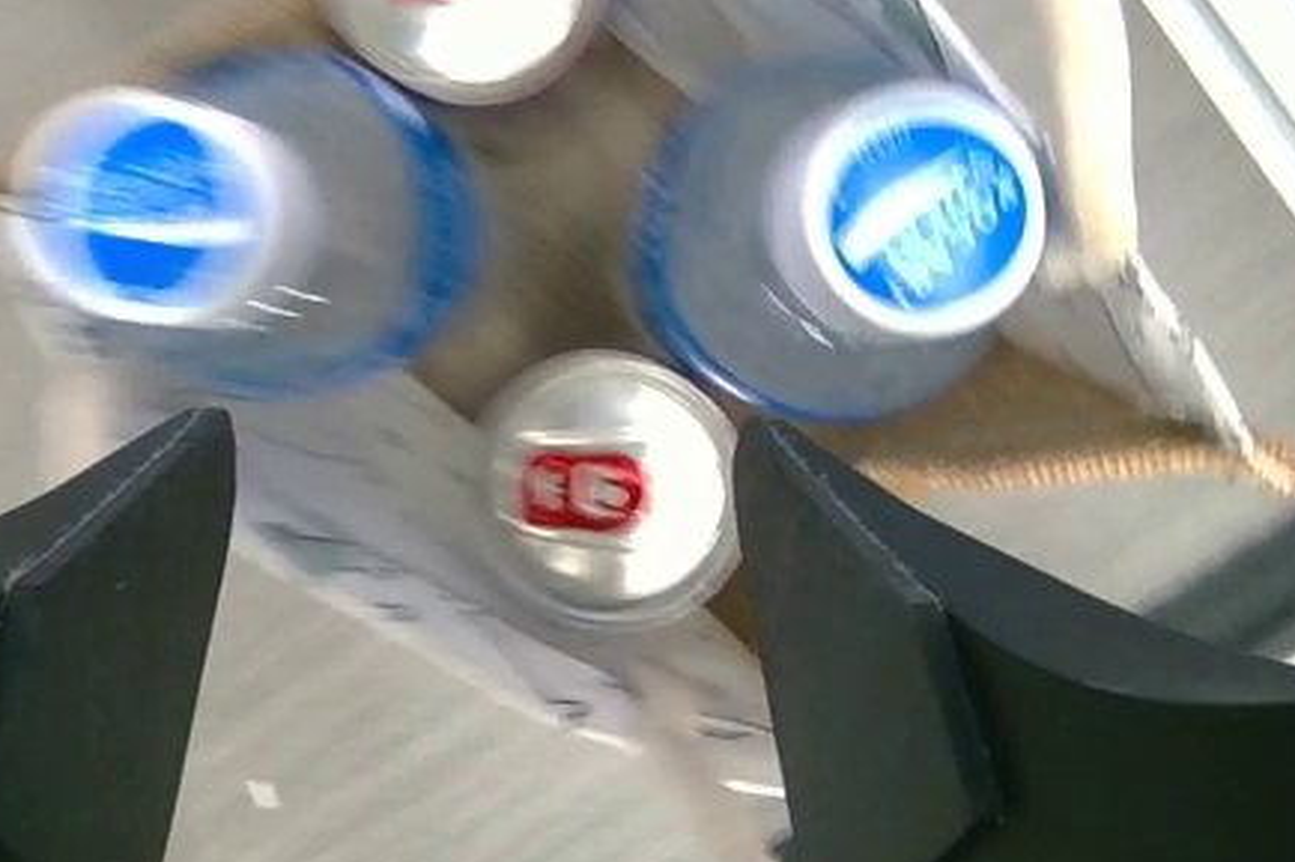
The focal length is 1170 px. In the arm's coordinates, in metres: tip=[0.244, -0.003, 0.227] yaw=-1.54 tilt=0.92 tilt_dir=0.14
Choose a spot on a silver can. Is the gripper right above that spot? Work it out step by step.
Silver can: at (607, 484)
Going straight down, the gripper lands at: (541, 415)
Gap right in the image ≈ 0.013 m
Gap up in the image ≈ -0.012 m
Image right, in the arm's axes = (cos(yaw), sin(yaw)) = (cos(-1.54), sin(-1.54)) = (0.031, -1.000)
Image up, in the arm's axes = (-sin(yaw), cos(yaw)) = (1.000, 0.031)
Move = gap right · image right + gap up · image up = 0.013 · (0.031, -1.000) + (-0.012) · (1.000, 0.031) = (-0.012, -0.013) m
Target = tip + move = (0.244, -0.003) + (-0.012, -0.013) = (0.232, -0.016) m
Distance to move = √((-0.012)² + (-0.013)²) = 0.018 m
Lined up (within 0.02 m)? 0.018 < 0.02, so yes
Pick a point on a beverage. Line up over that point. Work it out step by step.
Beverage: at (839, 234)
Going straight down, the gripper lands at: (541, 415)
Gap right in the image ≈ 0.045 m
Gap up in the image ≈ 0.028 m
Image right, in the arm's axes = (cos(yaw), sin(yaw)) = (cos(-1.54), sin(-1.54)) = (0.031, -1.000)
Image up, in the arm's axes = (-sin(yaw), cos(yaw)) = (1.000, 0.031)
Move = gap right · image right + gap up · image up = 0.045 · (0.031, -1.000) + 0.028 · (1.000, 0.031) = (0.029, -0.044) m
Target = tip + move = (0.244, -0.003) + (0.029, -0.044) = (0.273, -0.047) m
Distance to move = √(0.029² + (-0.044)²) = 0.053 m
Lined up before moving (within 0.02 m)? 0.053 ≥ 0.02, so no
